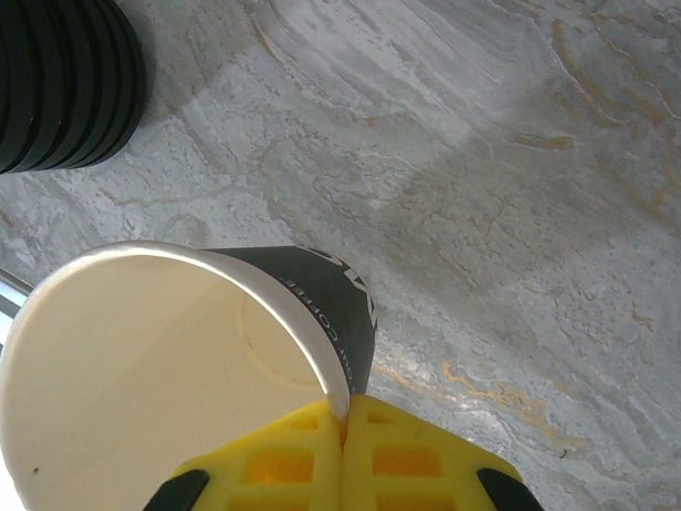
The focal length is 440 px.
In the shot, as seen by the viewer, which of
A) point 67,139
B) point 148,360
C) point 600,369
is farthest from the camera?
point 600,369

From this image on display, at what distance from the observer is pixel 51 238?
0.246 metres

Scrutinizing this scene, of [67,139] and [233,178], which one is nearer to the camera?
[67,139]

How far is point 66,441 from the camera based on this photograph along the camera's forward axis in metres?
0.113

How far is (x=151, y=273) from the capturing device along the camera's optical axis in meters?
0.122

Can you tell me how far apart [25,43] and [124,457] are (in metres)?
0.140

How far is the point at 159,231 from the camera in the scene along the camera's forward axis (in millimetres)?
232

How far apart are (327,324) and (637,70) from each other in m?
0.177

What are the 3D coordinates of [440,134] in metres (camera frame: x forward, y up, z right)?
(0.198, 0.055, 0.045)

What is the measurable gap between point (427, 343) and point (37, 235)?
227 millimetres

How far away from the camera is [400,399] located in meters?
0.221

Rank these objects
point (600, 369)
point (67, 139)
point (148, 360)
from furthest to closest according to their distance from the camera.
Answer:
point (600, 369) > point (67, 139) > point (148, 360)

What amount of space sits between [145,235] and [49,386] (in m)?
0.136

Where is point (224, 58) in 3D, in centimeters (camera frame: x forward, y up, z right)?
(21.1, 9.6, -5.7)

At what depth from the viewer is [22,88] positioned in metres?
0.149

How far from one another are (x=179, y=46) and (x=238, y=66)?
0.033 m

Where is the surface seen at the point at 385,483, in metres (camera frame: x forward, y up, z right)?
(0.060, -0.032, 0.006)

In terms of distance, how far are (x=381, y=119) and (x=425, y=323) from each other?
0.326 feet

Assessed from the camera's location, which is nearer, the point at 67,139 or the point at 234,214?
the point at 67,139

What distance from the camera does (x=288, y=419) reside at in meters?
0.081

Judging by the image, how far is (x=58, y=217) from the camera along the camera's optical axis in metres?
0.243

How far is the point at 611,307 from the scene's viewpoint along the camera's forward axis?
0.641 ft

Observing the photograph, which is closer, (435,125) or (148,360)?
(148,360)
